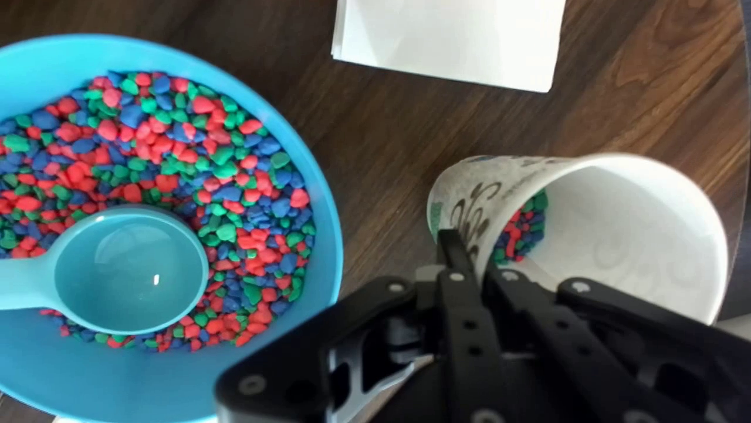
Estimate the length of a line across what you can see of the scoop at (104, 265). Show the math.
Real size ≈ 5.5 cm
Opposite edges: (104, 210), (104, 332)
Size in pixels = 332 − 210 = 122 px
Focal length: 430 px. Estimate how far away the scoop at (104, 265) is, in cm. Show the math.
Depth = focal length × real size ÷ size in pixels = 430 × 5.5 ÷ 122 = 19.4 cm
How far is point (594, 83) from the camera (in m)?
0.250
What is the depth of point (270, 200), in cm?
20.8
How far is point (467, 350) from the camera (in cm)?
8.8
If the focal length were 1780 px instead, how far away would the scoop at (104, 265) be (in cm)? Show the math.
Depth = focal length × real size ÷ size in pixels = 1780 × 5.5 ÷ 122 = 80.2 cm
